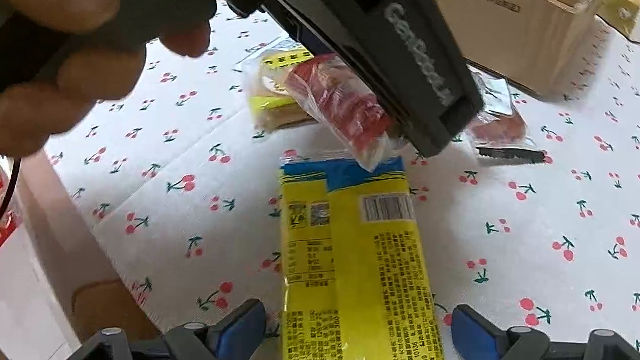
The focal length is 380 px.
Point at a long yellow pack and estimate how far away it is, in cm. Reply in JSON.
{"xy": [362, 346], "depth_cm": 12.9}
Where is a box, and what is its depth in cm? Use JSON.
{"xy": [520, 33], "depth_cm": 22.2}
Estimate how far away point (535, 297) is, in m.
0.164
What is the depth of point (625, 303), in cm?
16.1
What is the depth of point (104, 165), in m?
0.207
